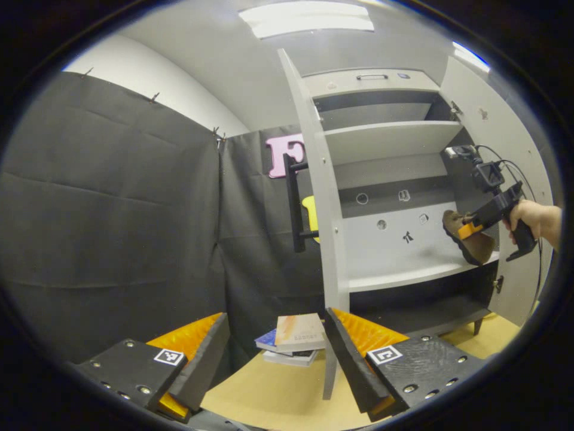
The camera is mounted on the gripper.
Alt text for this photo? A fisheye view from a gripper facing a cabinet, where a person's handheld gripper holds a brown shoe.
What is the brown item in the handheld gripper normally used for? Wearing on a foot
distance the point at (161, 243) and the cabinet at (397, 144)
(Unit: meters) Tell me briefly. It comes to 1.16 m.
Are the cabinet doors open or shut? Open
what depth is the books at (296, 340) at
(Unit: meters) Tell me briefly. It's 0.54 m away.
